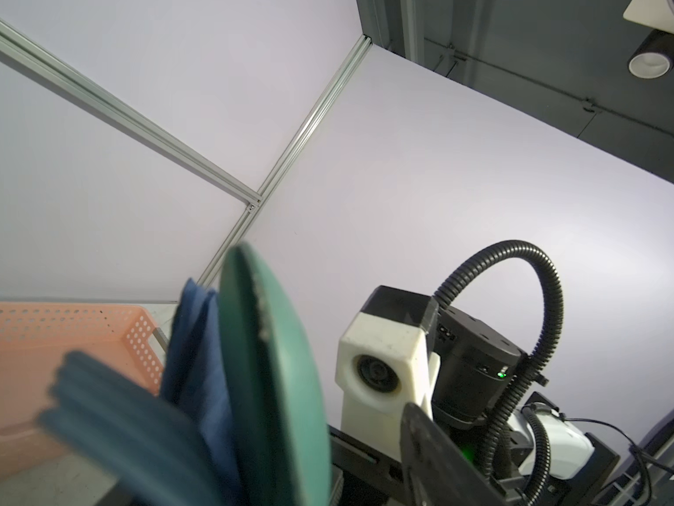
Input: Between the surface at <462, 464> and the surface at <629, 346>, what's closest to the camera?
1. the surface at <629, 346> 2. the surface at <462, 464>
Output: 2.
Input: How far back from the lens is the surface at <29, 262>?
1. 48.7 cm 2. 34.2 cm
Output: 1.
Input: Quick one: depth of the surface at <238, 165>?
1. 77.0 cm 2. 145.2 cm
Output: 1.
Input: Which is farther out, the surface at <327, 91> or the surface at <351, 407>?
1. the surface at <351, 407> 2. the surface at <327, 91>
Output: 2.
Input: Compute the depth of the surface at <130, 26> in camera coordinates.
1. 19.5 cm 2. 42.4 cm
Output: 2.
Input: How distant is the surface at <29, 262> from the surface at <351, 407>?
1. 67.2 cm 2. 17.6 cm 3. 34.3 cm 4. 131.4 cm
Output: 1.
